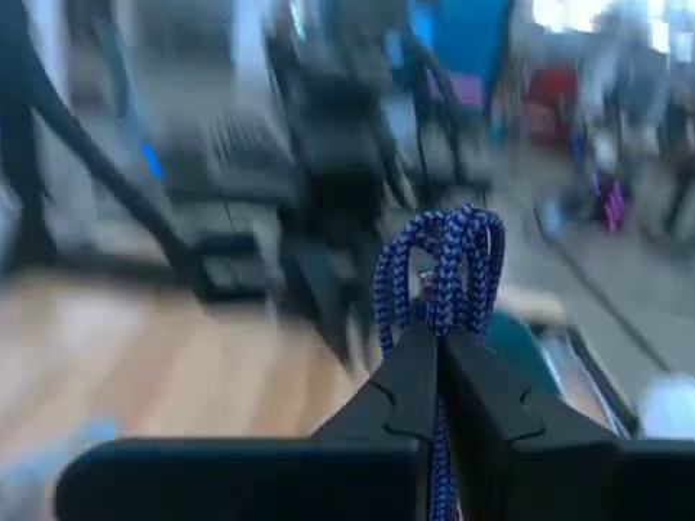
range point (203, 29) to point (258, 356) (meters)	3.766
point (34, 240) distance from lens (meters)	0.610
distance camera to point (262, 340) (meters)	0.578
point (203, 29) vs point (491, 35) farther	point (203, 29)
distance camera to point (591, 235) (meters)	3.875
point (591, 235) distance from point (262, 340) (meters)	3.979
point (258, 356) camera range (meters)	0.548
